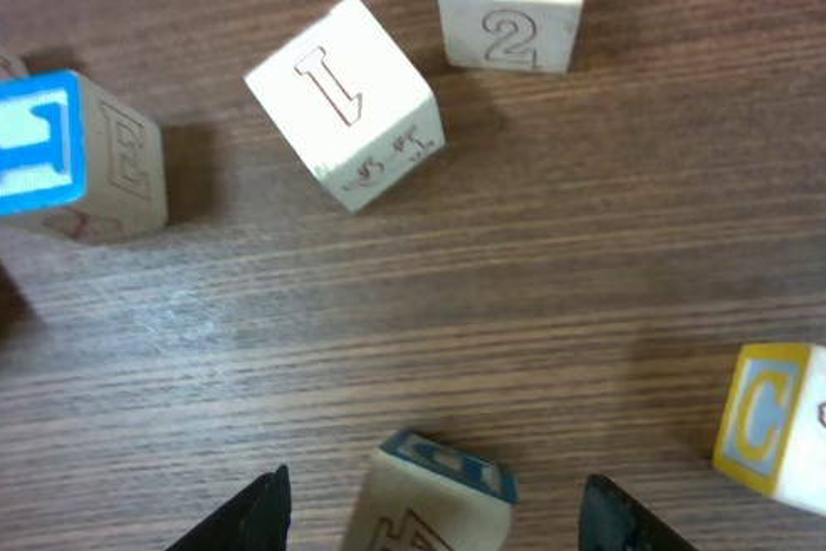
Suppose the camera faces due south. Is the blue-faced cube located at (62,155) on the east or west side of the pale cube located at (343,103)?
east
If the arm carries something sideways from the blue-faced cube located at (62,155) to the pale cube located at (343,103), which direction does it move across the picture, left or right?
right
